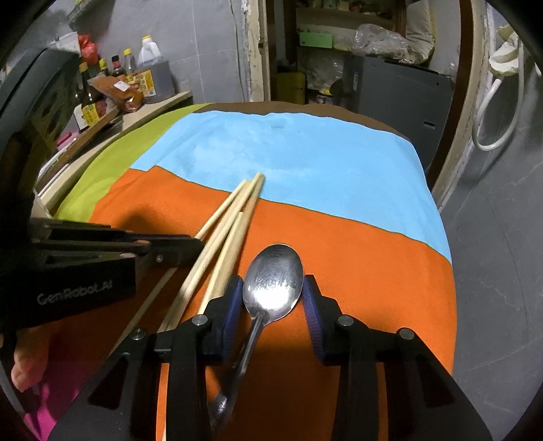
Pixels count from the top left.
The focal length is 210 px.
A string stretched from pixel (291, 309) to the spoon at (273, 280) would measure 2.0 cm.
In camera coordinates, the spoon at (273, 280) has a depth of 11.7 cm.
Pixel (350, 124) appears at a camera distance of 24.8 cm.
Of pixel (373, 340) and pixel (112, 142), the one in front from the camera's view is pixel (373, 340).
